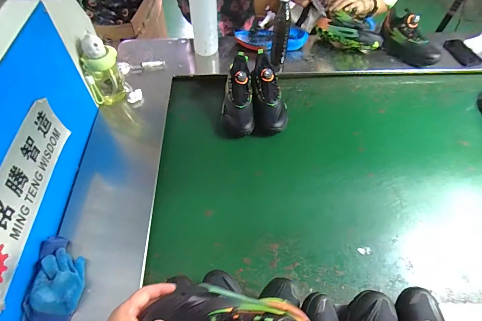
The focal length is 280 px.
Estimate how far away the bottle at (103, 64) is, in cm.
89.4
